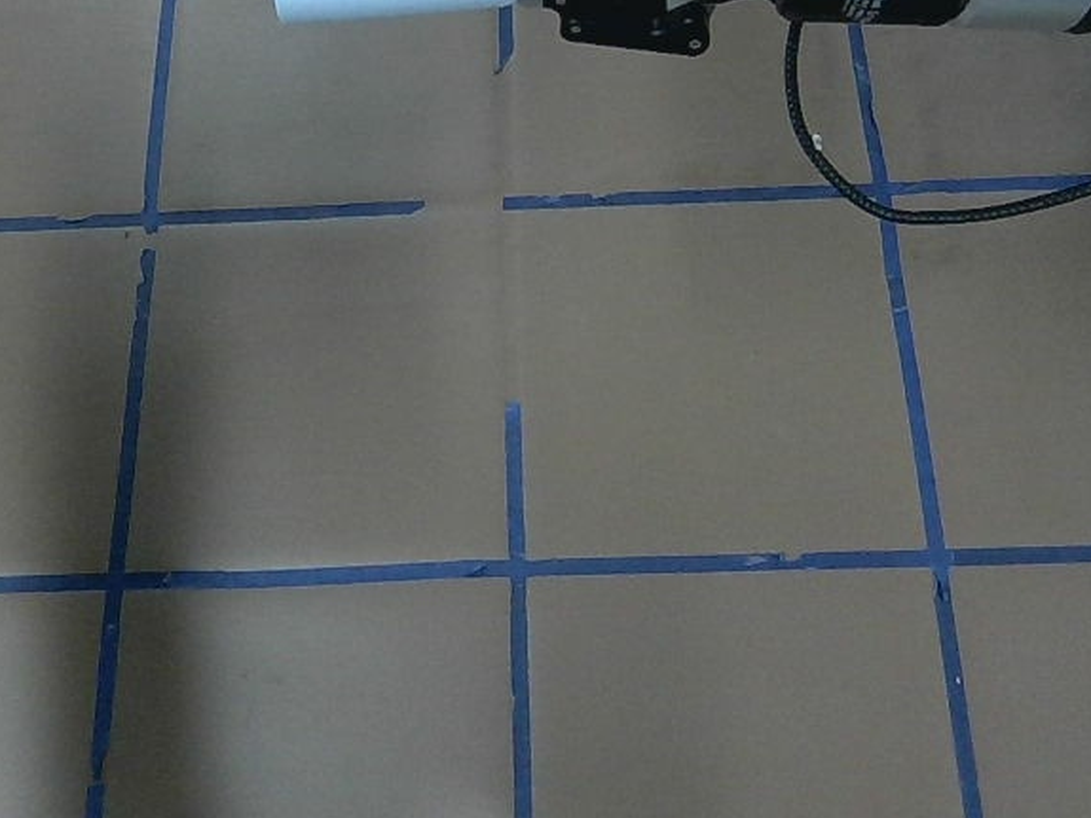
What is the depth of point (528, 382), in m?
0.832
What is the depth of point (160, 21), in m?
0.957
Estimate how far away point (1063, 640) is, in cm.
74.9
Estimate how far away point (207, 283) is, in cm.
87.0
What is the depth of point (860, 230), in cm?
86.2
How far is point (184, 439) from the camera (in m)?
0.830
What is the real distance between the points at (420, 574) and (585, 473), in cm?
11.6
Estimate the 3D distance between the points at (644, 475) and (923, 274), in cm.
22.4
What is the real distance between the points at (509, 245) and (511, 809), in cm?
33.8
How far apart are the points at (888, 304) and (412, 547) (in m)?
0.335
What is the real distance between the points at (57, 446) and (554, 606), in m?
0.325
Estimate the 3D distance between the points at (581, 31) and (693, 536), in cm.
38.8
